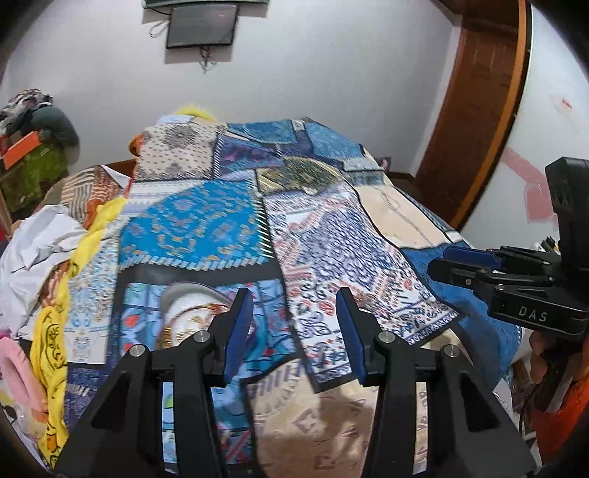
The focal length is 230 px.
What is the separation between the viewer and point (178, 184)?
49.6 cm

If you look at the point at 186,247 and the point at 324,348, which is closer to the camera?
the point at 324,348

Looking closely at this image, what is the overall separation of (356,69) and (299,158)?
1.29 meters

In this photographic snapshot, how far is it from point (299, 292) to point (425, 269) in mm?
173

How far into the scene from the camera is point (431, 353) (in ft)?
0.22

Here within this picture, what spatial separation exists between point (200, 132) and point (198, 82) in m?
0.85

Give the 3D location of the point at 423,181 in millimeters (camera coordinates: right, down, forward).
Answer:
(1266, -550, 1929)

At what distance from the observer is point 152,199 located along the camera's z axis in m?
0.46

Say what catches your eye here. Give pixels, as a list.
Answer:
- wooden door [475,110]

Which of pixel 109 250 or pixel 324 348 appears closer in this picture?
pixel 324 348

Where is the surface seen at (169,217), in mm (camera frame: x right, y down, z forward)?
(-188, -29, 300)

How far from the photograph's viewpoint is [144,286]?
0.697 ft

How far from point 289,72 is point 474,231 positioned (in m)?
1.50

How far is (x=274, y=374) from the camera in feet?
0.53

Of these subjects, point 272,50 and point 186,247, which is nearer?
point 186,247

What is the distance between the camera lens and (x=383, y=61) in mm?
1231

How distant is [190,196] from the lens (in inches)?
14.31

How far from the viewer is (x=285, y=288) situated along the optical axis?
0.25 m
